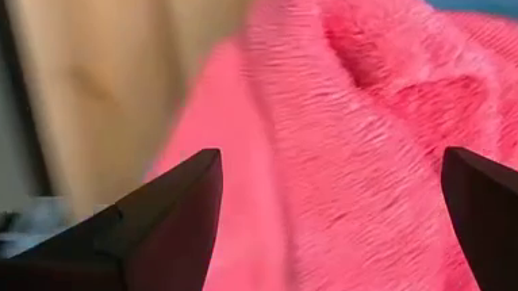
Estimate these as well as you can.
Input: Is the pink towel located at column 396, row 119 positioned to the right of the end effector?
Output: yes
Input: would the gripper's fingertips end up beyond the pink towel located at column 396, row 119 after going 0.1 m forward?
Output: yes
